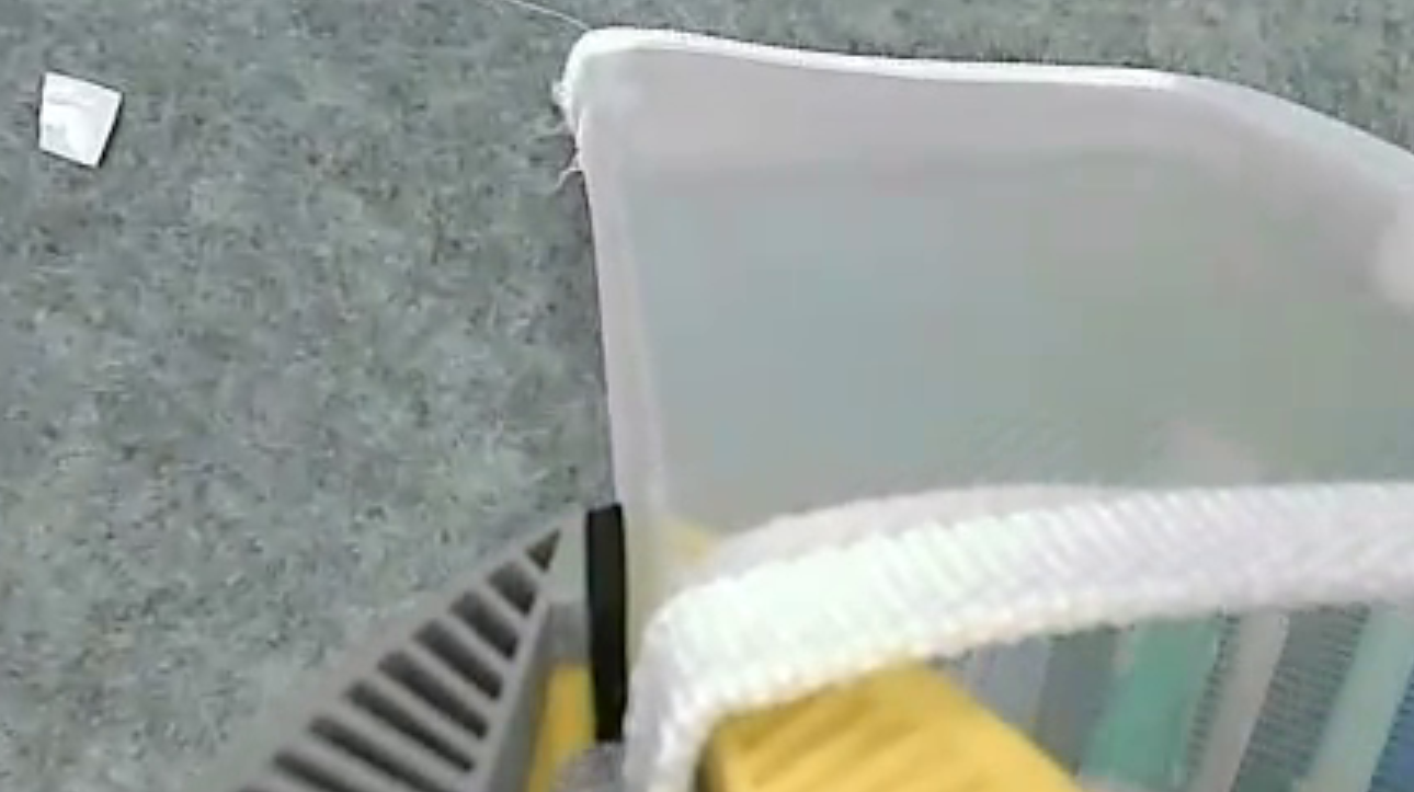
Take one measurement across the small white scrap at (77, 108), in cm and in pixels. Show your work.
Physical span ≈ 1.5 cm
Edges: (60, 160), (87, 79)
Span in the image = √((87 - 60)² + (160 - 79)²) = 85 px
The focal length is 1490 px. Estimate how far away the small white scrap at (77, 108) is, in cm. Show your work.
Distance = focal length · physical span / span in the image = 1490 · 1.5 / 85 = 26.3 cm
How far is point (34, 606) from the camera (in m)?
0.26
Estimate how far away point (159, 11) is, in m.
0.27
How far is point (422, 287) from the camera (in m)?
0.28
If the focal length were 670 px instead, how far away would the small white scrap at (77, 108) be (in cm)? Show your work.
Distance = focal length · physical span / span in the image = 670 · 1.5 / 85 = 11.8 cm
